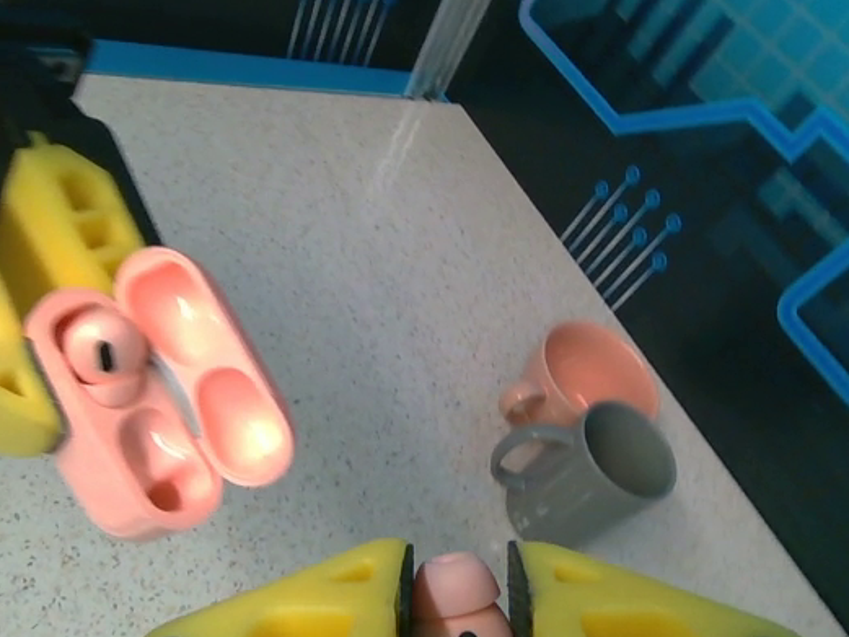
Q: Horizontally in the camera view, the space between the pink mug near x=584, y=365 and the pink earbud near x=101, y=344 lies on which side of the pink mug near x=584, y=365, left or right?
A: Left.
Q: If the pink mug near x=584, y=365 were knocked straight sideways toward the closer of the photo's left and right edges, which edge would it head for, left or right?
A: Right.
